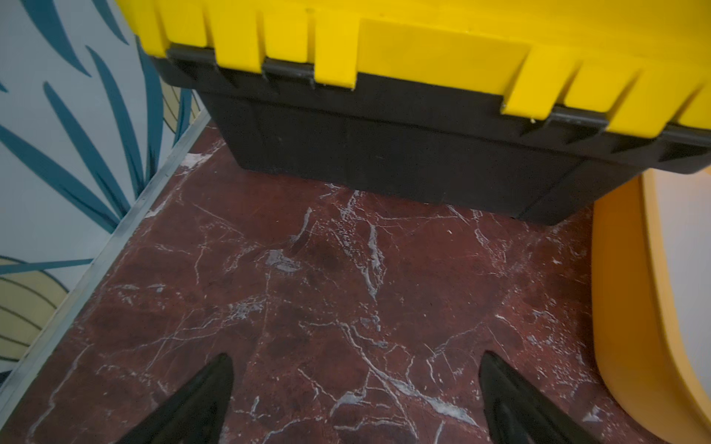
How far apart sideways are the gripper tips and the yellow tray located at (x=616, y=57), and in what direction? A rough figure will do.
Right: 0.12 m.
Given the wrist camera frame, should the end effector be moved up or down to point directly at the yellow tray located at (x=616, y=57)?
Up.
How much more must the gripper move forward for its fingers to be level with the yellow tray located at (x=616, y=57)? A rough figure will do.
Around 0.07 m.
